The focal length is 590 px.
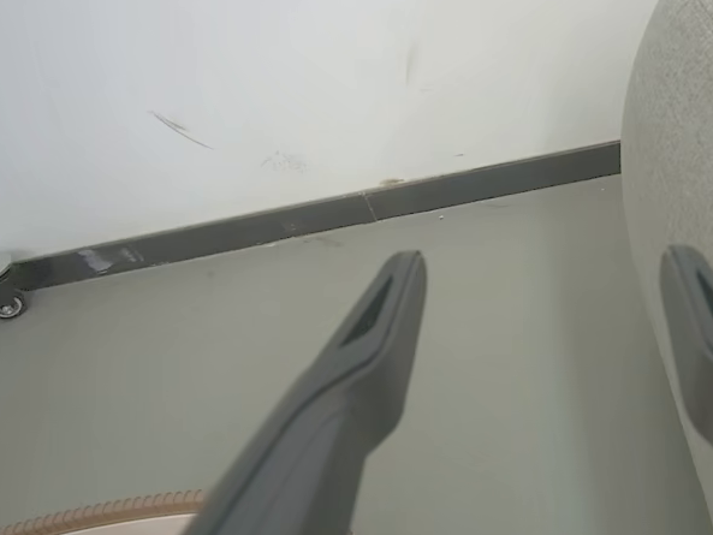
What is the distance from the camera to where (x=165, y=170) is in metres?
0.78

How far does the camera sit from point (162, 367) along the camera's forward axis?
729mm

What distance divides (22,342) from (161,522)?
52.8cm

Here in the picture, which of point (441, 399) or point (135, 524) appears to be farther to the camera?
point (441, 399)

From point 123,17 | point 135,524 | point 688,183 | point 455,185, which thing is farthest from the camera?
point 455,185

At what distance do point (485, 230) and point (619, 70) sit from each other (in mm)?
235

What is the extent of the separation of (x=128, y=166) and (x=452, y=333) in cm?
43.3

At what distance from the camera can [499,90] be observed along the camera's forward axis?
25.06 inches

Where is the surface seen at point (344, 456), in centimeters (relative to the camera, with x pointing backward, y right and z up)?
(-8.1, -0.1, -2.5)

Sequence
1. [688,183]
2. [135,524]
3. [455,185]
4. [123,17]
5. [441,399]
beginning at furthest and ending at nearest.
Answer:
[455,185] > [123,17] > [441,399] > [135,524] > [688,183]

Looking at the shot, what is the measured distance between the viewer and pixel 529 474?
47.7cm

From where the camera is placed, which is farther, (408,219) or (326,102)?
(408,219)

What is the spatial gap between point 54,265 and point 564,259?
0.67 metres

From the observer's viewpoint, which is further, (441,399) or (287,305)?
(287,305)

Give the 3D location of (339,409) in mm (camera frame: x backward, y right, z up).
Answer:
(-83, -2, -19)

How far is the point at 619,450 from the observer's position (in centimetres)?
45.9

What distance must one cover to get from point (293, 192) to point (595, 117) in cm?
37.4

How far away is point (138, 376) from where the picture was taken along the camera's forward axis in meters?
0.73

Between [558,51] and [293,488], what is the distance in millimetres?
620

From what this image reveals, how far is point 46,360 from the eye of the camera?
0.81 m

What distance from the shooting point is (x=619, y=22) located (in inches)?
22.16

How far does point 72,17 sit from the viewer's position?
66.3 centimetres

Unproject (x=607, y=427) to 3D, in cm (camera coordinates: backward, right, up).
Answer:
(-47.7, 21.7, -14.0)
